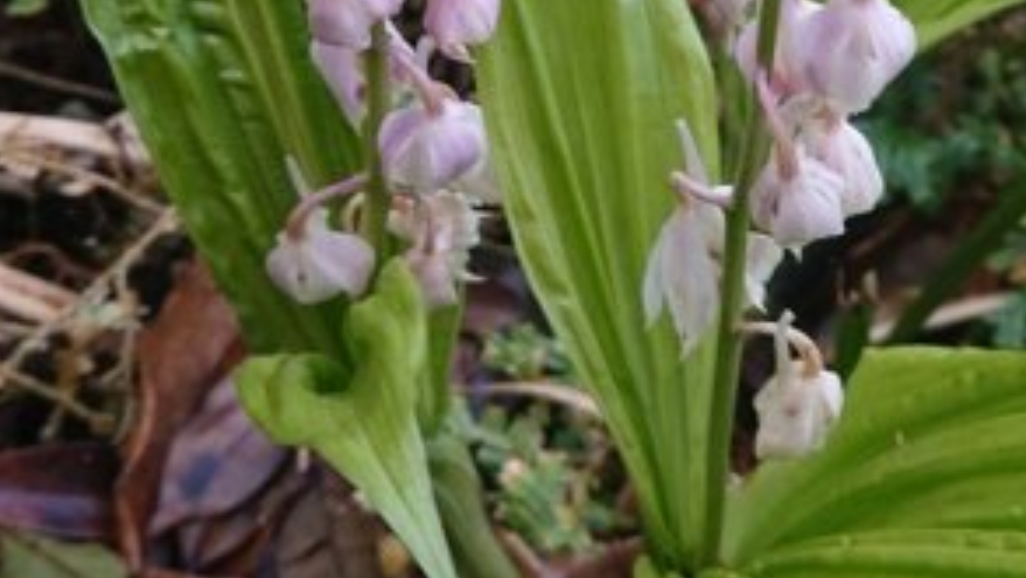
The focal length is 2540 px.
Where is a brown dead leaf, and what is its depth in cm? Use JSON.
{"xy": [169, 394], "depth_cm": 46.6}
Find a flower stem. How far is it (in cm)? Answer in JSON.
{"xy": [747, 162], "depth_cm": 36.4}
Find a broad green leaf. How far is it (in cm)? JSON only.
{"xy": [590, 103], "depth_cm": 41.5}
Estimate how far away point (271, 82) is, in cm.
41.2
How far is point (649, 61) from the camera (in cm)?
41.8
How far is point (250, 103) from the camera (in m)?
0.408
